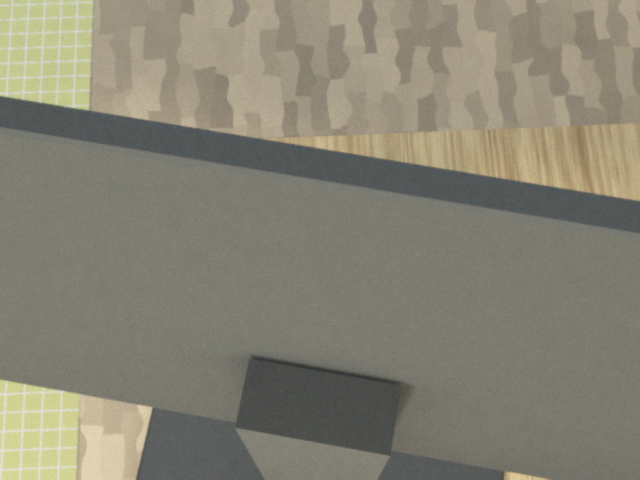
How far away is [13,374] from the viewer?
52.3 centimetres

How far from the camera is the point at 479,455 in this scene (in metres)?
0.498

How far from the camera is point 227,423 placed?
0.623 m

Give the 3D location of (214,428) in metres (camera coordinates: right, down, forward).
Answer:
(-0.065, 0.116, 0.622)

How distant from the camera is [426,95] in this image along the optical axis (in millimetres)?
705

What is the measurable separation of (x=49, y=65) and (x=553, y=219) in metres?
1.409

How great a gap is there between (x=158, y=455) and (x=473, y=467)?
0.192 metres

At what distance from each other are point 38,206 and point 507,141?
498 millimetres

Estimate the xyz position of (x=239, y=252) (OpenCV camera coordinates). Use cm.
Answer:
(-2.0, 0.3, 24.6)

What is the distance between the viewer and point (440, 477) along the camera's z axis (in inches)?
24.10

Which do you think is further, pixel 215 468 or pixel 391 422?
pixel 215 468

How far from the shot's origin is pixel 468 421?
0.412 m

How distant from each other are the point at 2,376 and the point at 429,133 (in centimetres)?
32.5

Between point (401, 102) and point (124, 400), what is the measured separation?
0.292 m

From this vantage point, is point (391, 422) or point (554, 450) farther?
point (554, 450)

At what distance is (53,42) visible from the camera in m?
1.516

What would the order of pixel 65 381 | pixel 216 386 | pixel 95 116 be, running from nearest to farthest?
pixel 95 116 → pixel 216 386 → pixel 65 381

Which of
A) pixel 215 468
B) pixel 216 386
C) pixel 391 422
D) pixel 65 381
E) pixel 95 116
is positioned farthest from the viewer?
pixel 215 468

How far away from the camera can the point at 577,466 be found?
475mm

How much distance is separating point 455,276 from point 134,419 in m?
0.440

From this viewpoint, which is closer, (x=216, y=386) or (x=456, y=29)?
(x=216, y=386)

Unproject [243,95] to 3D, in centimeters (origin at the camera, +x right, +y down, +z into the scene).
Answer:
(-5.3, -10.1, 70.5)

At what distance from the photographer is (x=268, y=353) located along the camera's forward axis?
355 mm
